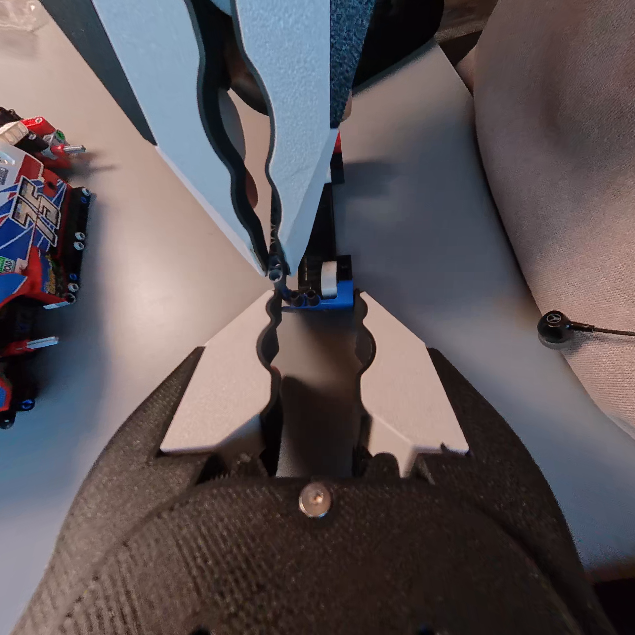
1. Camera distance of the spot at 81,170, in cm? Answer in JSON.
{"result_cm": 21.3}
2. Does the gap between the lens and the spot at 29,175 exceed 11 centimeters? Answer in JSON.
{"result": true}
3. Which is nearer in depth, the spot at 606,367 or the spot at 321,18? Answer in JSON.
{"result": "spot at 321,18"}
